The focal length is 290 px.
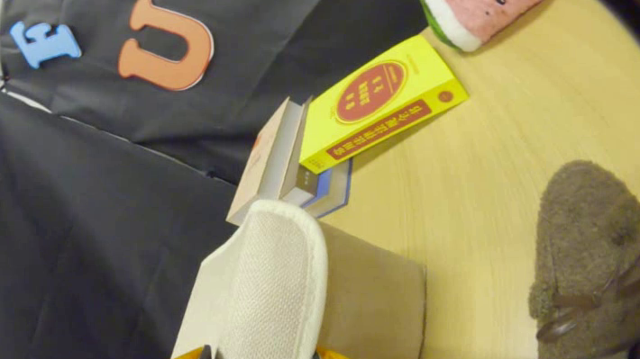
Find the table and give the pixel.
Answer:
[494,187]

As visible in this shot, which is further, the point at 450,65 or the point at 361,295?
the point at 450,65

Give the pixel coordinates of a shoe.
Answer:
[594, 250]

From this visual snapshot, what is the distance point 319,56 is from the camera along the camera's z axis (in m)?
0.683

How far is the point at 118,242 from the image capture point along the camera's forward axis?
73.7 centimetres

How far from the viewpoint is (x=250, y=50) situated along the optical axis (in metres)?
0.683

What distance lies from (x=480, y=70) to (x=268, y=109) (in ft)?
2.068

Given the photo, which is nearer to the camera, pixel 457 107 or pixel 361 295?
pixel 361 295

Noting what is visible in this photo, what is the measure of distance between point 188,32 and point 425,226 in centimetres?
76.7

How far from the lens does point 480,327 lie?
17.2cm

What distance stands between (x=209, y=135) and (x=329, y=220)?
0.646 metres

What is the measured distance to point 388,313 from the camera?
0.183 m

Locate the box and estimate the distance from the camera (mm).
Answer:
(377,295), 183 mm

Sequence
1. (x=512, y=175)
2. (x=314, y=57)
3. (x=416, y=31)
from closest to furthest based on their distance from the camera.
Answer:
1. (x=512, y=175)
2. (x=416, y=31)
3. (x=314, y=57)

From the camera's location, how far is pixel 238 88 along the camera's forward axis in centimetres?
77.8

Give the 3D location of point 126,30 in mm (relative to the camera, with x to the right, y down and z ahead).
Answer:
(-525, -549, 604)

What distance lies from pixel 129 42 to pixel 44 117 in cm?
58.8

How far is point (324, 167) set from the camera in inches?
18.22

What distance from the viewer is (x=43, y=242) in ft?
1.919

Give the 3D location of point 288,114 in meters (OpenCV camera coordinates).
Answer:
(-0.060, -0.157, 0.595)
